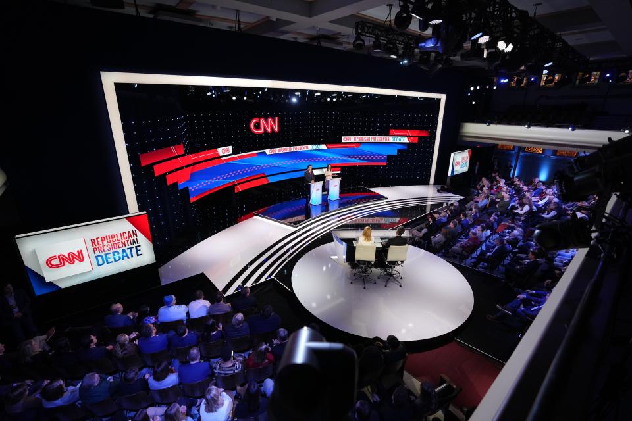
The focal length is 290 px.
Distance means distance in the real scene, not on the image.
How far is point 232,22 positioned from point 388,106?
6.73 m

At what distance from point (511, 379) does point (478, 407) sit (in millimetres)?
239

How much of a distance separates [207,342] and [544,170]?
733 inches

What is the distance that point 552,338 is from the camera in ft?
4.19

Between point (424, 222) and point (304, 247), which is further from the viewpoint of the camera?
point (424, 222)

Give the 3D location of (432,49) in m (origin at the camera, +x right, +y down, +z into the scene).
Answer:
(2.18, -3.01, 5.42)

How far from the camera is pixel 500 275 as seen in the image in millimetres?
6070

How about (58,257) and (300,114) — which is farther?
(300,114)

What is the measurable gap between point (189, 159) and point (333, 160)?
243 inches

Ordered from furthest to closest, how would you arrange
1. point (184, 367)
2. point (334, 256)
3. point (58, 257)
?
1. point (334, 256)
2. point (58, 257)
3. point (184, 367)

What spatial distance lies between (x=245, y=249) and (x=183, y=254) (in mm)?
1408

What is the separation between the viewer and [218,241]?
7500 mm

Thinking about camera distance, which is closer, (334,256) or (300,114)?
(334,256)

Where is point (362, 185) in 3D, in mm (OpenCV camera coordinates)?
(2060, -1096, 12906)

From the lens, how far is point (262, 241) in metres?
7.46

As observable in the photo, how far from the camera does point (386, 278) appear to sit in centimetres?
575

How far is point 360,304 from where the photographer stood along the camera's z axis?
194 inches

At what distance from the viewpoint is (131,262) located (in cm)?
520

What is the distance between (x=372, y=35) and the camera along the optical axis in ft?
24.0

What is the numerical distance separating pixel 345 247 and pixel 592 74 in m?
14.3

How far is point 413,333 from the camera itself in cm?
435

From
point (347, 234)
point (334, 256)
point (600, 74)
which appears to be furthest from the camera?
point (600, 74)

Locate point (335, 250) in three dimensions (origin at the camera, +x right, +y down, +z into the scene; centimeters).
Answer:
(46, 95, 683)
